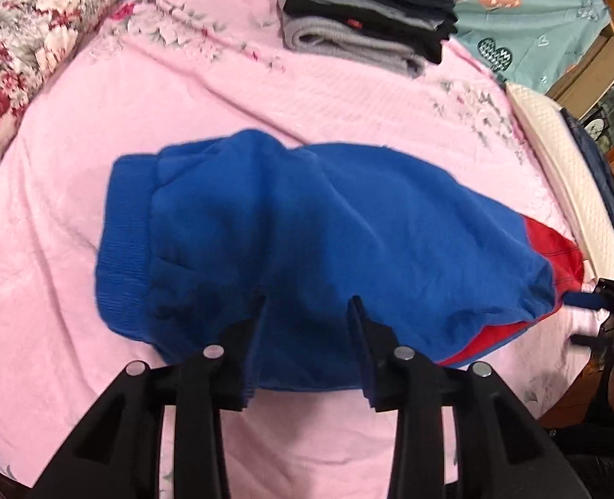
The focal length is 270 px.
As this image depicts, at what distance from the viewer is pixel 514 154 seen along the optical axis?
0.407 m

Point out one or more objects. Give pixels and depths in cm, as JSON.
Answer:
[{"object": "pink bedsheet", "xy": [92, 133], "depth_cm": 17.5}, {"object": "pants", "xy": [330, 228], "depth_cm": 16.6}]

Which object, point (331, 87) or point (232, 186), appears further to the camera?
point (331, 87)

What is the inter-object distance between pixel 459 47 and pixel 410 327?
702mm

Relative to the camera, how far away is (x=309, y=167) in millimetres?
176

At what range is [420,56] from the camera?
30.5 centimetres

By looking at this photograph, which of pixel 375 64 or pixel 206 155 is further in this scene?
pixel 375 64

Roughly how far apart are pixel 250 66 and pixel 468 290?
32.6cm

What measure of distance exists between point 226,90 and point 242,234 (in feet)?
0.598

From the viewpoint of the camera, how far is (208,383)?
0.064m

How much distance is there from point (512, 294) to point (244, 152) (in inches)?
10.35

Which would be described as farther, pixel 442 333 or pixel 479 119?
pixel 479 119

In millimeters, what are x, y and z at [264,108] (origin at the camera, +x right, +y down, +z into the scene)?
(-43, -141, 238)

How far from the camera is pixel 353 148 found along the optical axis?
0.212 m

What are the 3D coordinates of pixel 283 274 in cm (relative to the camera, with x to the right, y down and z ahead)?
(-1.4, 1.5, 15.4)

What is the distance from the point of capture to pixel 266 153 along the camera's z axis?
0.172 metres

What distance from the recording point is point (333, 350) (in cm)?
14.8

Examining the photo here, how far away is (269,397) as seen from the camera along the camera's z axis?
0.144 m
